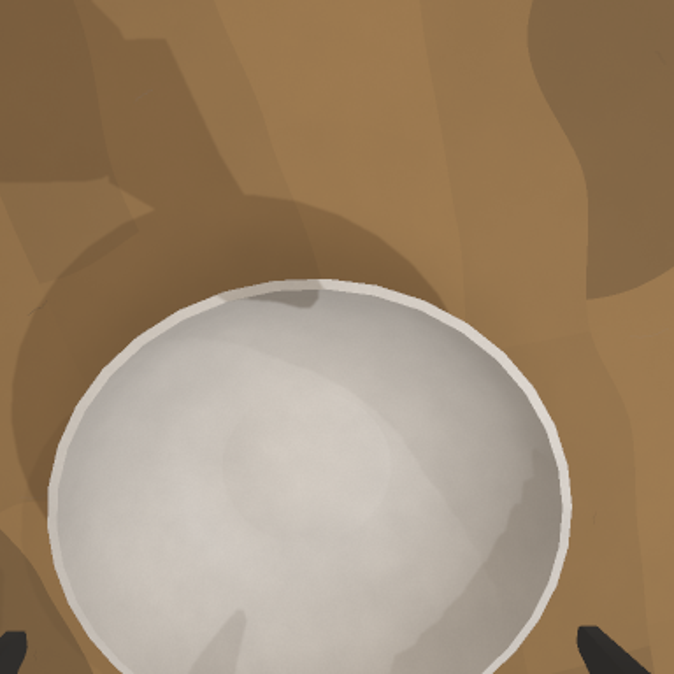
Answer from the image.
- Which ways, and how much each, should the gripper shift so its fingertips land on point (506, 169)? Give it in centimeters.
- Right: 7 centimetres; up: 9 centimetres; forward: 12 centimetres.
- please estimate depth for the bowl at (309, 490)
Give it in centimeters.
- 23 centimetres.
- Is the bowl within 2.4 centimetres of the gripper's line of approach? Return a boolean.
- False
